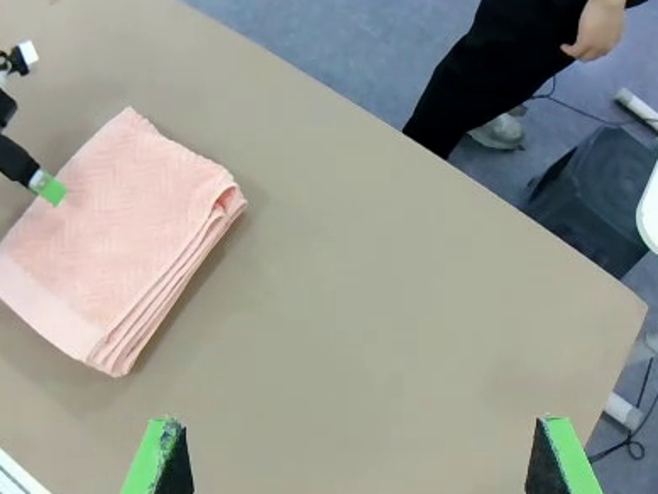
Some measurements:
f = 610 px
Q1. For this image, determine the depth of the point at column 65, row 75. [cm]
A1. 76.2 centimeters

Q2. Is it the point at column 242, row 469 or the point at column 327, row 115 that's closer to the camera?
A2. The point at column 242, row 469

Q3. Estimate the distance from the camera to the point at column 185, row 164. [cm]
A3. 65.5 centimeters

Q4. Depth reading at the point at column 337, row 351, in cm?
A4. 67.0 centimeters

Q5. The point at column 318, row 153 or the point at column 65, row 461: which one is nearer the camera?
A5. The point at column 65, row 461

Q6. Quick check: how far is the point at column 65, row 75 from the point at column 185, row 164, in cm?
A6. 27.2 centimeters

Q7. I need the actual distance from the point at column 65, row 461 to the point at column 337, row 351, not the on-screen one. [cm]
A7. 33.0 centimeters

